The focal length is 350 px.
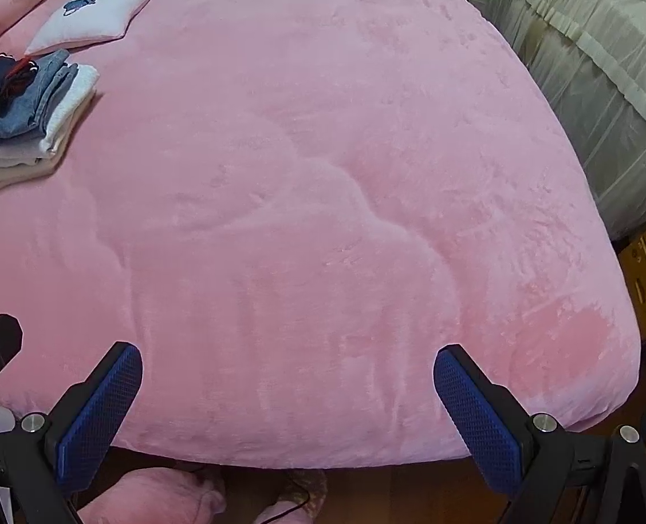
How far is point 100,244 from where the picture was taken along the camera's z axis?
0.501 metres

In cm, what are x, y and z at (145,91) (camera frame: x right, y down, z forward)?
(-40.3, -39.8, 67.7)

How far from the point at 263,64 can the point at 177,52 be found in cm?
25.0

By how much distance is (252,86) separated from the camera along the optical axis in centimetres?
72.5

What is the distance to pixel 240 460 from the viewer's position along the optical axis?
427 mm

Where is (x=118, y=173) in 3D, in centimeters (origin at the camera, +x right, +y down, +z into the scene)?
(-37.8, -16.5, 56.6)

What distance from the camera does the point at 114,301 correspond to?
46.4cm

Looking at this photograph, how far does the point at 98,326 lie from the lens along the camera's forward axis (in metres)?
0.443

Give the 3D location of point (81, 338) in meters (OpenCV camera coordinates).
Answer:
(-0.356, 0.120, 0.429)

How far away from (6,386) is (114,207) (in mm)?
370

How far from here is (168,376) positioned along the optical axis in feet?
1.425

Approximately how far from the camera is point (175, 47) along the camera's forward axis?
30.56 inches

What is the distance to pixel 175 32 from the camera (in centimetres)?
81.5

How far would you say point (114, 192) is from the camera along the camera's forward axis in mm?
548
